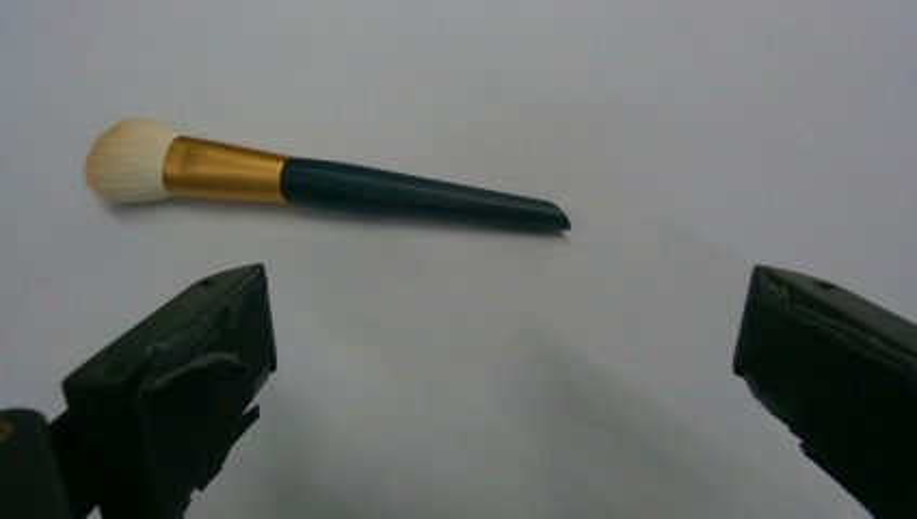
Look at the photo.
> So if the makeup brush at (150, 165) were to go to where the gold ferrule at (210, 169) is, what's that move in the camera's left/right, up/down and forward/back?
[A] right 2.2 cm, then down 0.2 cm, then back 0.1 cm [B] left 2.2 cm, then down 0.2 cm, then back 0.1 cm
A
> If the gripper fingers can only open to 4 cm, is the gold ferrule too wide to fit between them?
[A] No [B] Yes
A
